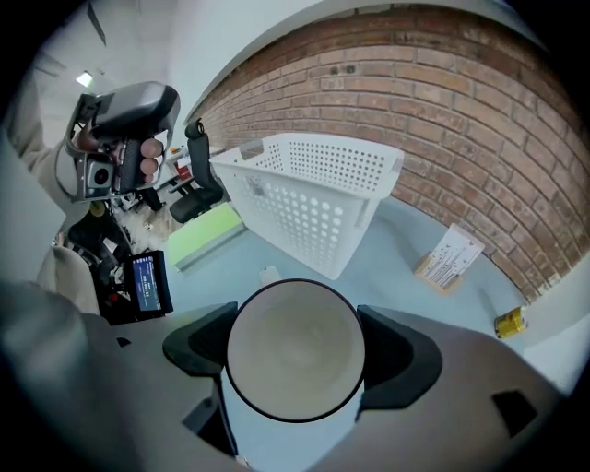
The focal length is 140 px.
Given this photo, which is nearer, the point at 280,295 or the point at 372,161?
the point at 280,295

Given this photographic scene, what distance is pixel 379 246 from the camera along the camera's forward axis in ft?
1.074

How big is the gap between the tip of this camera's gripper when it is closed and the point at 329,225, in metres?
0.103

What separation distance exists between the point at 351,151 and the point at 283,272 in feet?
1.064

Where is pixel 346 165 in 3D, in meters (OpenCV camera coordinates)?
(0.125, -0.182, 0.315)

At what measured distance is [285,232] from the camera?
25.9 cm

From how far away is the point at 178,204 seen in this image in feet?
3.819

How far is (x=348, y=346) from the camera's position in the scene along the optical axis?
81mm

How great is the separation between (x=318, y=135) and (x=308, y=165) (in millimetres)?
91

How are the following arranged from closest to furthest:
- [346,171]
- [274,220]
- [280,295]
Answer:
1. [280,295]
2. [274,220]
3. [346,171]

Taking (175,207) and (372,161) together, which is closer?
(372,161)

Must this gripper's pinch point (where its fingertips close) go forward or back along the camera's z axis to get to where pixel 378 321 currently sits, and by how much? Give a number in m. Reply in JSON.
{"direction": "back", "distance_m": 0.034}

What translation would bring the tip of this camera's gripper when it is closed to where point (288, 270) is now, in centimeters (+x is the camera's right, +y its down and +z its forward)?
(-1.1, 2.0, 20.0)

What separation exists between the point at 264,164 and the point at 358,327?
1.384 feet

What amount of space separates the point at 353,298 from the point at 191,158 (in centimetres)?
175.9

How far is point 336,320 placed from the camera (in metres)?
0.091

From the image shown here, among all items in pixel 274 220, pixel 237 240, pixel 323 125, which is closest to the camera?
pixel 274 220

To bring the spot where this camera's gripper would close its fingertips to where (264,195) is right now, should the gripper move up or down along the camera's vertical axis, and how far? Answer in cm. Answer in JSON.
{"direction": "up", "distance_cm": 12.0}

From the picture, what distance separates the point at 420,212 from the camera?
0.401m

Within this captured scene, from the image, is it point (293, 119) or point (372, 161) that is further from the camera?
point (293, 119)

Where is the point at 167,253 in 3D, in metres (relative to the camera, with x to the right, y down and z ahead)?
(-0.427, 0.050, 0.363)

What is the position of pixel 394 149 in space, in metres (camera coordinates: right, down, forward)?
(0.204, -0.184, 0.226)

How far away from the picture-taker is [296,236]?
240 millimetres

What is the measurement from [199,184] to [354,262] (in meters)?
1.636

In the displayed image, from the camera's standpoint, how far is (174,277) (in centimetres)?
30.7

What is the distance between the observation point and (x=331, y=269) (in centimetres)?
24.5

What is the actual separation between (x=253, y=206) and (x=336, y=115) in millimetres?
517
